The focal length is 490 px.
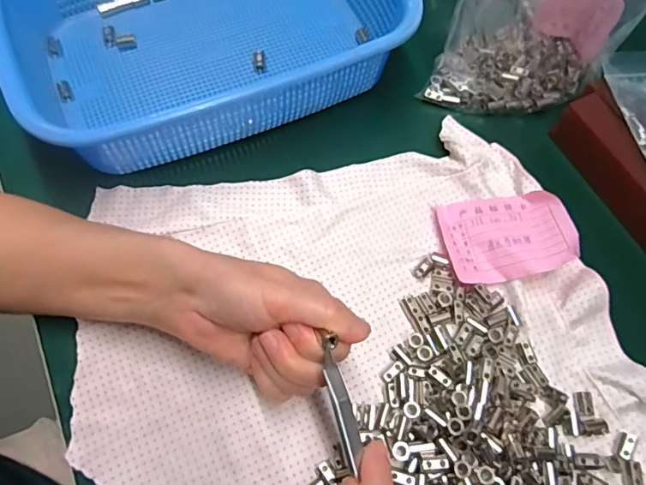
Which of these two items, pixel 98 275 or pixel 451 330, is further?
pixel 451 330

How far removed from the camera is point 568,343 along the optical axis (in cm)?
32.5

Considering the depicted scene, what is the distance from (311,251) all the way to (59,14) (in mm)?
297

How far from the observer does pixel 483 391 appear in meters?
0.297

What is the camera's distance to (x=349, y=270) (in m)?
0.345

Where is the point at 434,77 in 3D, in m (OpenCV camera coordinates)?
(0.091, -0.135, 0.402)

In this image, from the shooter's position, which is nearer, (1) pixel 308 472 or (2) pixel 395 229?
(1) pixel 308 472

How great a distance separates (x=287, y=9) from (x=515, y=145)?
235 mm

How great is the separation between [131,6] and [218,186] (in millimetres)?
196

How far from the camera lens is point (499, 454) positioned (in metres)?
0.283

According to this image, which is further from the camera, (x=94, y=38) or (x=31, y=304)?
(x=94, y=38)

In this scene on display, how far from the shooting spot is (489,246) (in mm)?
343

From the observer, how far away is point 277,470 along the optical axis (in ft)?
0.949

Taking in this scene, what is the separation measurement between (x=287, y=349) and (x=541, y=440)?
6.40 inches

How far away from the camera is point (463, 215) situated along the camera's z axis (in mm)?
356

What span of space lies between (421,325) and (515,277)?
0.073 meters

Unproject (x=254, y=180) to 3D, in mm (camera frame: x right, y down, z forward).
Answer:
(-51, -47, 370)

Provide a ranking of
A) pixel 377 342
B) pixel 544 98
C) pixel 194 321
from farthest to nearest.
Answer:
1. pixel 544 98
2. pixel 377 342
3. pixel 194 321

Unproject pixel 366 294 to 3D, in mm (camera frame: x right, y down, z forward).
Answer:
(30, 36, 339)

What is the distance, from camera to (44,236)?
0.287 m

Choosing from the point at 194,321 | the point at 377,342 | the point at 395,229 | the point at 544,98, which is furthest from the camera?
the point at 544,98

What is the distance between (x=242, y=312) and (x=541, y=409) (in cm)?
19.8

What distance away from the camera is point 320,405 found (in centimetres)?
30.7
